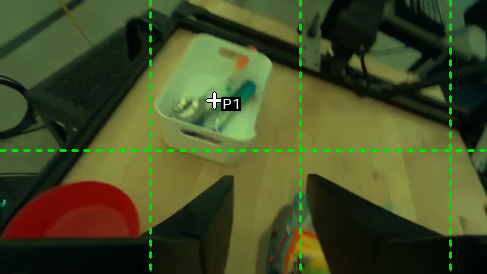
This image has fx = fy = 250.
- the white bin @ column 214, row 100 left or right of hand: Left.
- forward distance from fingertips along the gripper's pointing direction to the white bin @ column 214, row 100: 0.336 m.
